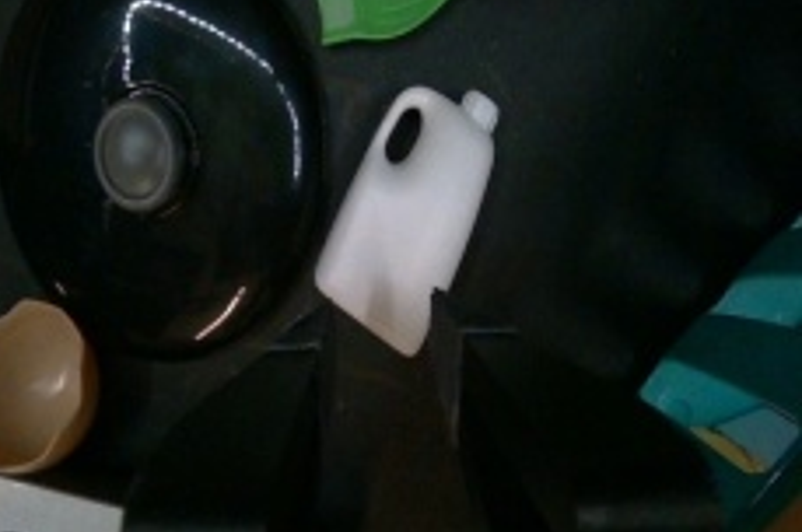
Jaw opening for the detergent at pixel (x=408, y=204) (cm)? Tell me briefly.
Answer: Roughly 4.0cm.
